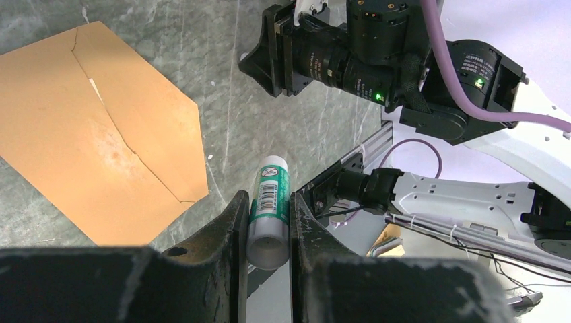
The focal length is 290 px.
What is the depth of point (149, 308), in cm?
3.1
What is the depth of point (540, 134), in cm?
24.6
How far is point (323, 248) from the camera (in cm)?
7.9
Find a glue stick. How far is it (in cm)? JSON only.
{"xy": [268, 228], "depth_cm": 9.6}
